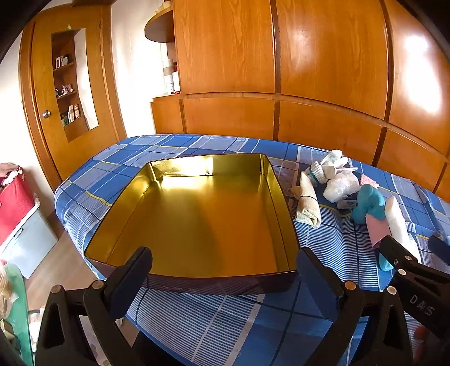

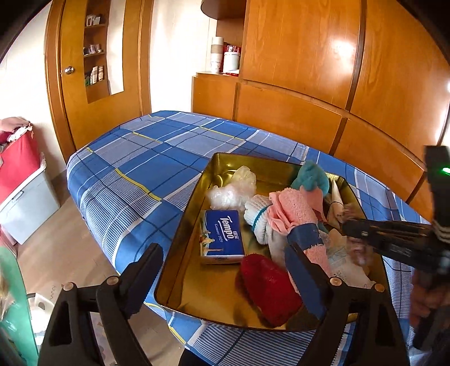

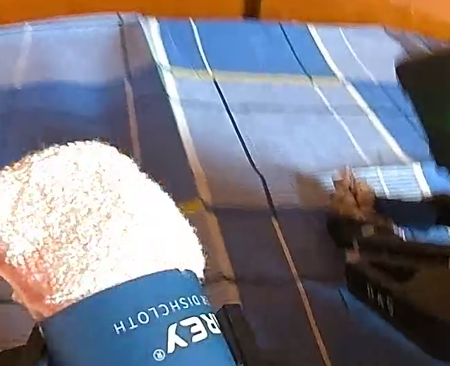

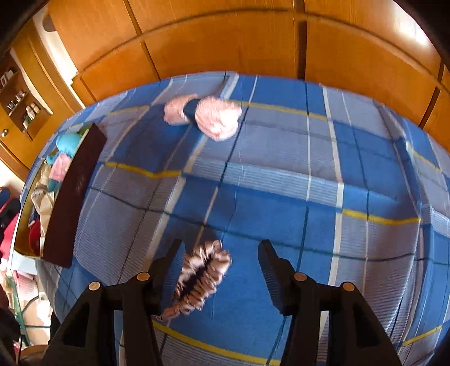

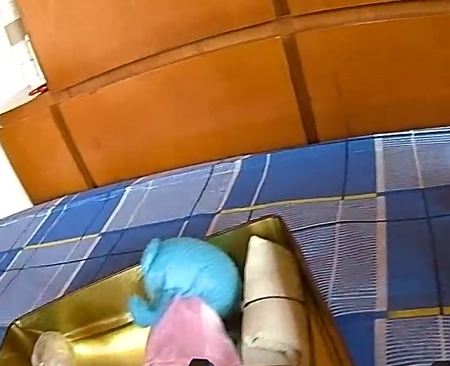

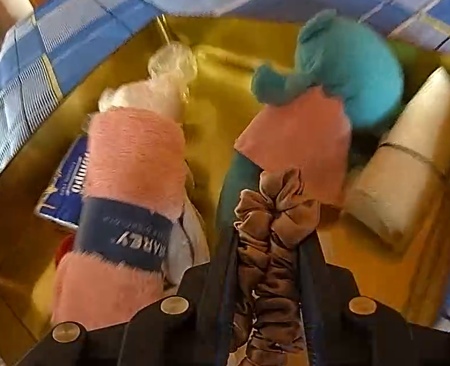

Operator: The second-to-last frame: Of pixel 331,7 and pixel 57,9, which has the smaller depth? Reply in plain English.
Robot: Pixel 331,7 is the nearer one.
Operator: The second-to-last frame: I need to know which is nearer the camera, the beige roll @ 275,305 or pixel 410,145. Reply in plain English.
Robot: The beige roll @ 275,305, by the look of it.
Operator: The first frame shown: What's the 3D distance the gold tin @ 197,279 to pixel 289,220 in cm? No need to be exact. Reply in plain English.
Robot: Close to 13 centimetres.
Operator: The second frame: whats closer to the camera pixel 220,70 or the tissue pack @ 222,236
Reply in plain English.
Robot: The tissue pack @ 222,236, I think.
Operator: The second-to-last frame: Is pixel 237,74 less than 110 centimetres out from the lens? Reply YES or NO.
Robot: YES
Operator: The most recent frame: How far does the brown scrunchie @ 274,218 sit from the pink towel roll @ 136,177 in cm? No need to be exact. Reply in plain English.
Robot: Straight line: 7 centimetres.
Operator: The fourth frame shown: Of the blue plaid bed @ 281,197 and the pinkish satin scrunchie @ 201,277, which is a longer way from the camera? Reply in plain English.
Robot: The blue plaid bed is further.
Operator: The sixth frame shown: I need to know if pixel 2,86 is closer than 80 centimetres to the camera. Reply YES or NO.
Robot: YES
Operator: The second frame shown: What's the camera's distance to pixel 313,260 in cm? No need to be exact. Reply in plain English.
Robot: Estimated at 14 centimetres.
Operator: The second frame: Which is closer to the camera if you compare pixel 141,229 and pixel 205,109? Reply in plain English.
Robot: That would be pixel 141,229.
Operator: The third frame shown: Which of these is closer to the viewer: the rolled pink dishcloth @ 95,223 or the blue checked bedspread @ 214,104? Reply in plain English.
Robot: The rolled pink dishcloth is nearer the lens.
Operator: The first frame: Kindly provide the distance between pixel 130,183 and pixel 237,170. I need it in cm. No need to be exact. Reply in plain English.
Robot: Estimated: 23 centimetres.
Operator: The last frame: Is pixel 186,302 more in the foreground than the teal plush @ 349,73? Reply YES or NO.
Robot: YES
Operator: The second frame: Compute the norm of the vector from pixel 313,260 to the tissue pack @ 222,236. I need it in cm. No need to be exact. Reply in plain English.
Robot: Around 11 centimetres.
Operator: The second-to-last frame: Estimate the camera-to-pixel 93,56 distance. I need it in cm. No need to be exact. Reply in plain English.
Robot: 58 centimetres.
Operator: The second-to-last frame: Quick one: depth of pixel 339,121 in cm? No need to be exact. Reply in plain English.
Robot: Somewhere near 52 centimetres.
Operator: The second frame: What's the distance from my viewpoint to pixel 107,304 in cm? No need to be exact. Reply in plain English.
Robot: Its depth is about 5 centimetres.
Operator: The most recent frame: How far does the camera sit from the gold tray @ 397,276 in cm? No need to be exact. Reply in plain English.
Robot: 16 centimetres.
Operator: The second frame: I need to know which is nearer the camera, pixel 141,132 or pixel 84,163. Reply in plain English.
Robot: Pixel 84,163 is closer to the camera.
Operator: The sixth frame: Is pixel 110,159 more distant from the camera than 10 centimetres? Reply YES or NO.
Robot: YES
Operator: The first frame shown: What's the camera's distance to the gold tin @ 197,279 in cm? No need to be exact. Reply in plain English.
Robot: Approximately 15 centimetres.
